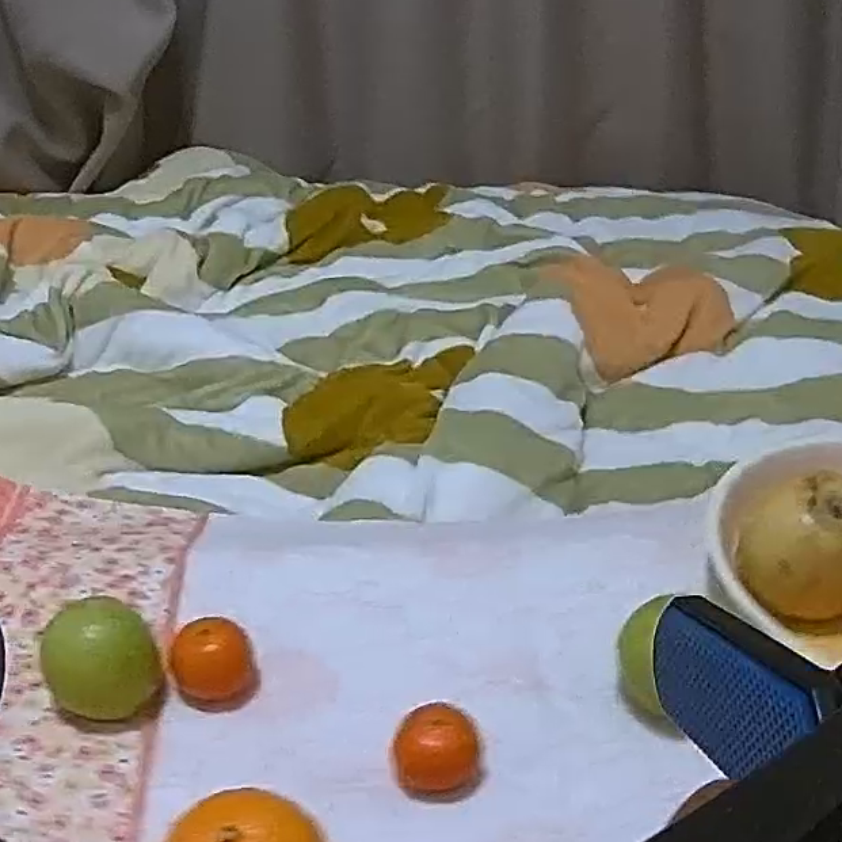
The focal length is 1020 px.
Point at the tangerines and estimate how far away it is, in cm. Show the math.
Position in the image: (438, 747)
Opposite edges: (389, 751), (483, 751)
Size in pixels = 483 - 389 = 94 px
Physical size: about 3.6 cm
Distance = focal length * physical size / size in pixels = 1020 * 3.6 / 94 = 39.1 cm
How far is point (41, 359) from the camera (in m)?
1.043
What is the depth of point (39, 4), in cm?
132.0
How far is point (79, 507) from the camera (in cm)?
58.1
